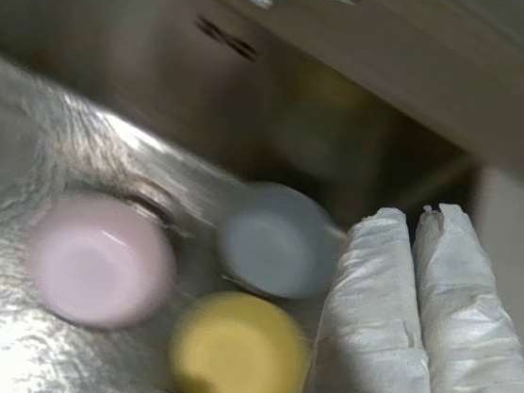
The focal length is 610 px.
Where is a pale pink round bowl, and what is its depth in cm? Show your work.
Location: (102, 256)
Edge pixels: (36, 230), (166, 295)
Size in the image = √((166 − 36)² + (295 − 230)²) = 145 px
Physical size ≈ 13.4 cm
Distance from the camera = focal length × physical size ÷ size in the image = 610 × 13.4 ÷ 145 = 56.4 cm
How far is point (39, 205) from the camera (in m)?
0.593
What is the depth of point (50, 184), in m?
0.606
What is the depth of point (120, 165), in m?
0.646
